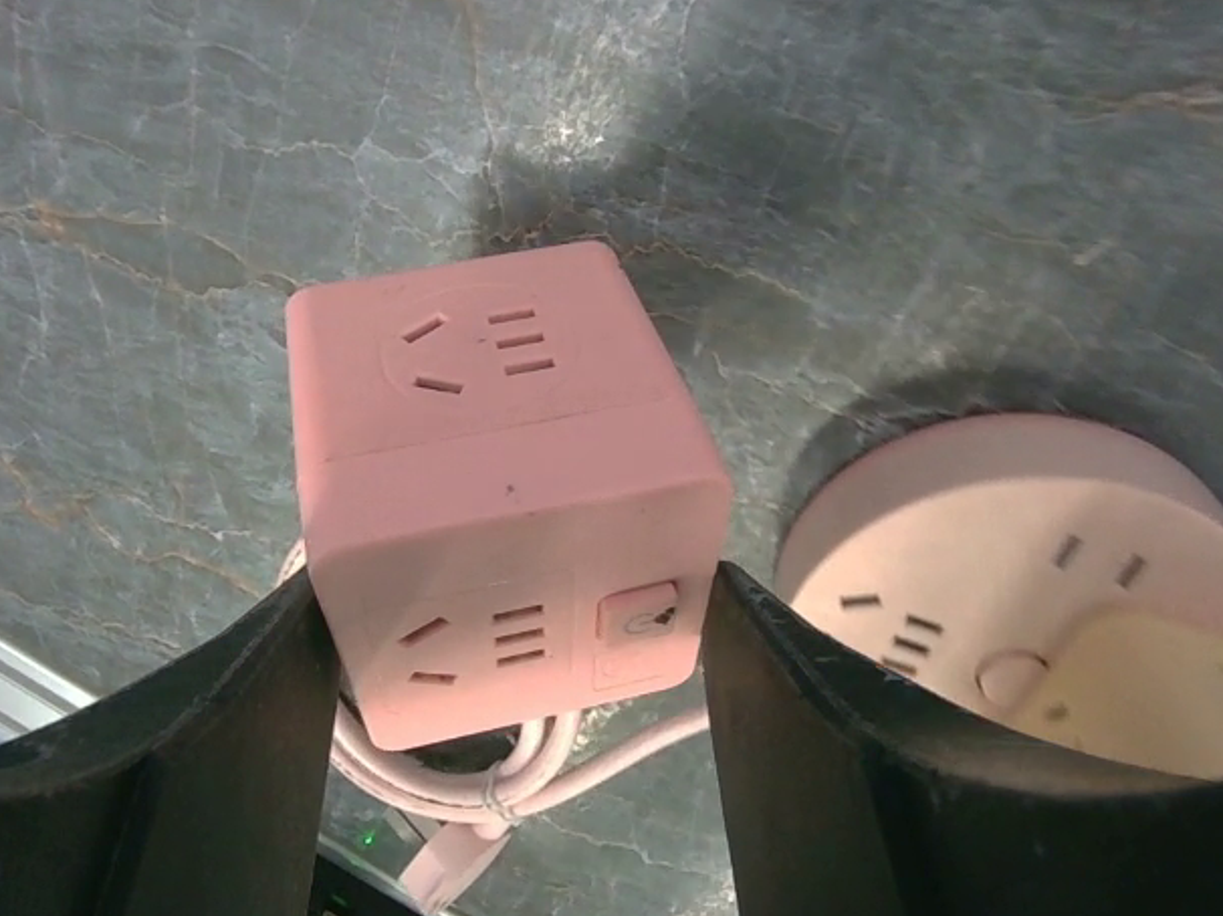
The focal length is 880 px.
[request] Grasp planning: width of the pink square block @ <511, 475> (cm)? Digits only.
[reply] 5.6
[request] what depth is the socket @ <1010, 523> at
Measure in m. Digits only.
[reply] 0.169
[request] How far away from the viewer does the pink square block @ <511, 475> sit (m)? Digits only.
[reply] 0.117
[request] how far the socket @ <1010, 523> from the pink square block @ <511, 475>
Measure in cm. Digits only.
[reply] 10.9
